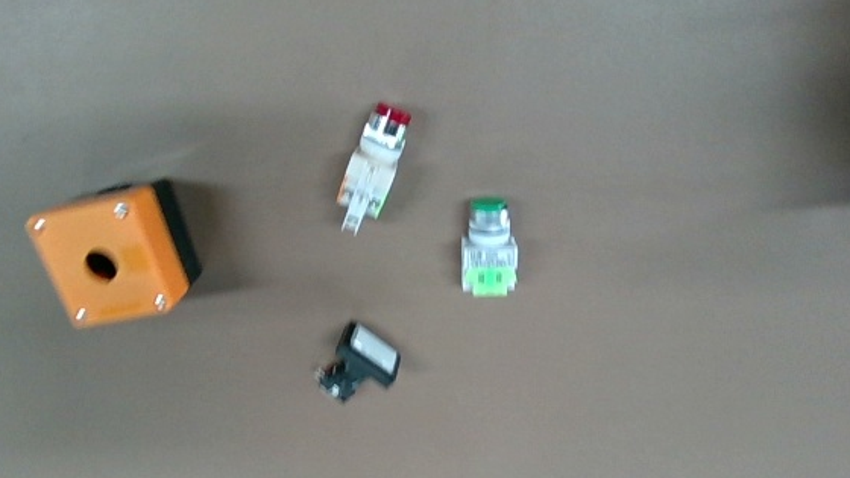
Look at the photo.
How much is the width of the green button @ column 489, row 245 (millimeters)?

approx. 37mm

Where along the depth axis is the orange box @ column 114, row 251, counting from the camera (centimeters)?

approx. 37.4cm

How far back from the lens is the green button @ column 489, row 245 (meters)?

approx. 0.403m

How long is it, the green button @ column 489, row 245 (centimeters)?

approx. 6.9cm

